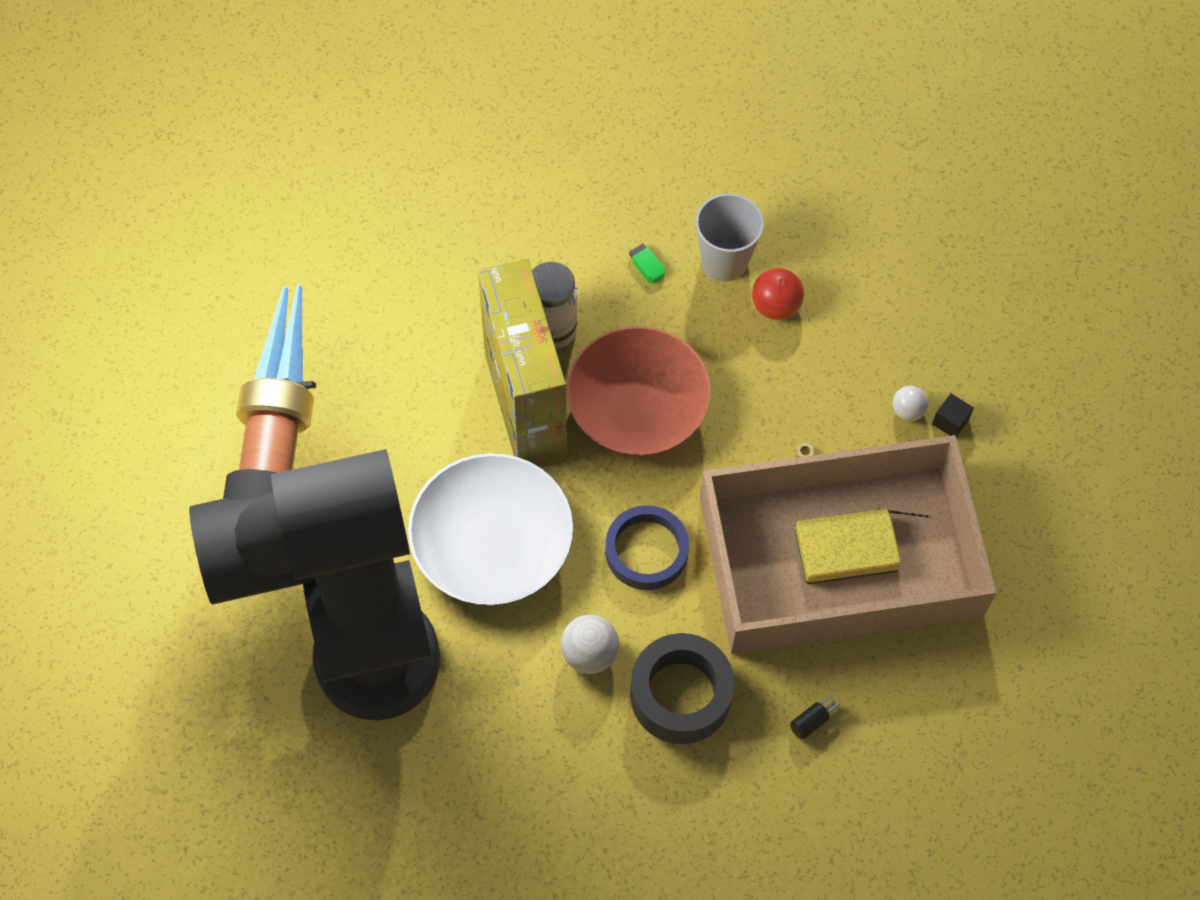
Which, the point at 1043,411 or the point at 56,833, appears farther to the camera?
the point at 1043,411

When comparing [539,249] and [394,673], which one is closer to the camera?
[394,673]

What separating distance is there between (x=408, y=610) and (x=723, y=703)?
1.224 feet

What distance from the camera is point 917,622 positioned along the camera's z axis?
2361 mm

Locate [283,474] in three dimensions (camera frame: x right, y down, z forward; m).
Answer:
(-0.315, 0.024, 2.038)

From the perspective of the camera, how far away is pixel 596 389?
8.166 ft

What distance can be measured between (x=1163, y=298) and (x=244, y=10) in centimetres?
125.9

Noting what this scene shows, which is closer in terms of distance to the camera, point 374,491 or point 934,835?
point 374,491

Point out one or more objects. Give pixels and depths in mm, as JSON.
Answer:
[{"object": "block", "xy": [952, 415], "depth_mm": 2453}, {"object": "plug", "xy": [647, 263], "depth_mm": 2558}]

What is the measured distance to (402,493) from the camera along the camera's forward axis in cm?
243.8

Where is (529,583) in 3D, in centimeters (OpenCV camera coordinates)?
(-8.2, 15.5, 236.9)

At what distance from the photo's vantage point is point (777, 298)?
8.189 ft

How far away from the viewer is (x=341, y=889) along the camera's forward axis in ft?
7.333

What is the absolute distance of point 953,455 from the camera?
2385mm

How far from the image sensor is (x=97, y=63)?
2.699 m

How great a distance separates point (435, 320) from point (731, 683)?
23.73 inches

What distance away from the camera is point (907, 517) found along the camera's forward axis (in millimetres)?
2429

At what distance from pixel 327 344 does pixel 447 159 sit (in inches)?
12.01
